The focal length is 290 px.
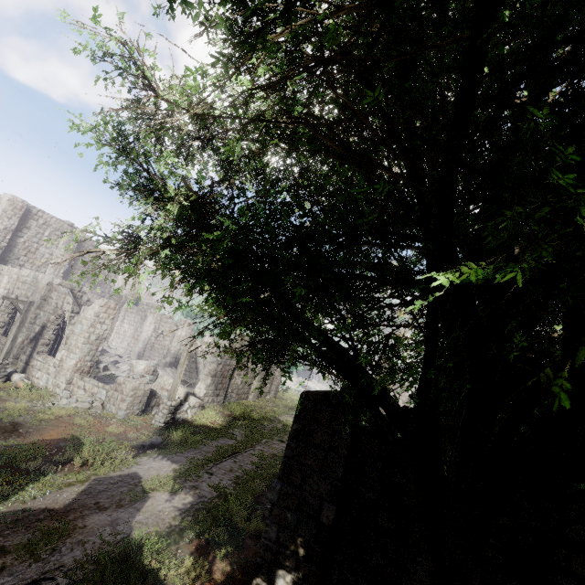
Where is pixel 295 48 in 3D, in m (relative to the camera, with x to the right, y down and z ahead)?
(0.03, -1.99, 2.39)

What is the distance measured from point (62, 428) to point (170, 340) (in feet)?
69.7

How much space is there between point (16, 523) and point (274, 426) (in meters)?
15.1

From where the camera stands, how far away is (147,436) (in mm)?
13336

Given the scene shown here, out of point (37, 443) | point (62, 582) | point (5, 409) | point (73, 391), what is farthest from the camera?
point (73, 391)

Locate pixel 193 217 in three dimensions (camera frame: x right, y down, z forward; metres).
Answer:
(-1.12, -0.85, 3.31)

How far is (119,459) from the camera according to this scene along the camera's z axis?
10531mm

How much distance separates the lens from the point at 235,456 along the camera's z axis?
13.8m

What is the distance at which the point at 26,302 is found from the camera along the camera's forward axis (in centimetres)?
1709

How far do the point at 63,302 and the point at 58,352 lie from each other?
3322mm

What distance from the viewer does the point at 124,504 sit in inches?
327

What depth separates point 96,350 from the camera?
58.5ft

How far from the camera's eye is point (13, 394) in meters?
14.1

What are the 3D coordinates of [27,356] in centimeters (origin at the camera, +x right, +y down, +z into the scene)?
(-1685, 405, 1862)

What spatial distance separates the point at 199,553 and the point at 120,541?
193cm

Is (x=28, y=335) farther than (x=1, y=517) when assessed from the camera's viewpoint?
Yes

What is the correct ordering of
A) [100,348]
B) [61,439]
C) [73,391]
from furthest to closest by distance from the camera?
[100,348]
[73,391]
[61,439]

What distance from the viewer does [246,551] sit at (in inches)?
311

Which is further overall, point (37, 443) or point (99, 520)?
point (37, 443)

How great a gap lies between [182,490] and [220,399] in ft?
45.5

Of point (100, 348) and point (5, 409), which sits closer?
point (5, 409)

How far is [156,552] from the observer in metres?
6.38

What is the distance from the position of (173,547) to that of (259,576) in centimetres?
277
